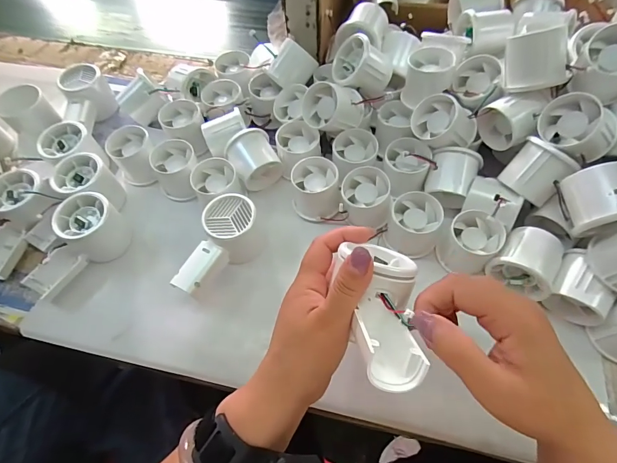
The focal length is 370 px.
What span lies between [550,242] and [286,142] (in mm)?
297

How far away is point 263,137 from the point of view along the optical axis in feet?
1.449

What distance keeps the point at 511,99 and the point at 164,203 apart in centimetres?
39.4

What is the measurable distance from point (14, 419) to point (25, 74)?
0.511 metres

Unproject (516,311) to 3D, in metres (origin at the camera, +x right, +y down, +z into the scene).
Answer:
(0.123, 0.047, 0.221)

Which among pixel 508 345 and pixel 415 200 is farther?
pixel 415 200

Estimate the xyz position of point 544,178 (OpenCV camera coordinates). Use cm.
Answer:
(22.6, -5.1, 35.9)

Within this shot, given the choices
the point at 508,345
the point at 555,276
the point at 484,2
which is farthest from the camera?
the point at 484,2

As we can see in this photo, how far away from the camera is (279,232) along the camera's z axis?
42.4 cm

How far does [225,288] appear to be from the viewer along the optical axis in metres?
0.392

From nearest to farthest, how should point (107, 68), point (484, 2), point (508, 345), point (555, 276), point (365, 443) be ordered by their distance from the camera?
point (508, 345), point (555, 276), point (484, 2), point (107, 68), point (365, 443)

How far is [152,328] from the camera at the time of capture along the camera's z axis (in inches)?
14.78

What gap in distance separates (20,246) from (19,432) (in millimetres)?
315

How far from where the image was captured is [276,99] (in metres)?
0.465

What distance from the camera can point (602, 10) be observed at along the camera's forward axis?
0.464 m

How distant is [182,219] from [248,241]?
0.082 metres

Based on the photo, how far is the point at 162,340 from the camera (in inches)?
14.50

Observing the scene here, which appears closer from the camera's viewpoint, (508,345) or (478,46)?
(508,345)

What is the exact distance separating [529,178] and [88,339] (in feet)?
1.521

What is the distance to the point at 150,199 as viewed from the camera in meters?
0.454

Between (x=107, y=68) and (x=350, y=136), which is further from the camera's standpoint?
(x=107, y=68)

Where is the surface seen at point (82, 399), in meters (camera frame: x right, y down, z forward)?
(-0.379, 0.281, 0.625)

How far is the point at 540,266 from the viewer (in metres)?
0.345
